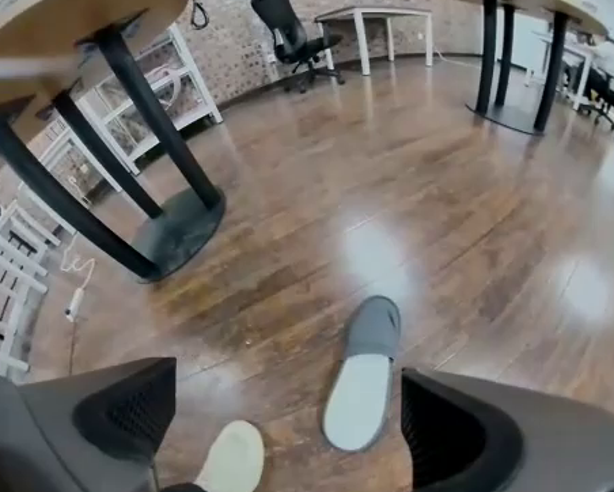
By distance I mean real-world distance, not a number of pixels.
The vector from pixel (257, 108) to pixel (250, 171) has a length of 1295 mm.
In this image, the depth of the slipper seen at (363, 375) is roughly 359 mm.
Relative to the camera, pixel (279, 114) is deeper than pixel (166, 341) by 993 mm.
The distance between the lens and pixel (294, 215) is 735 mm.
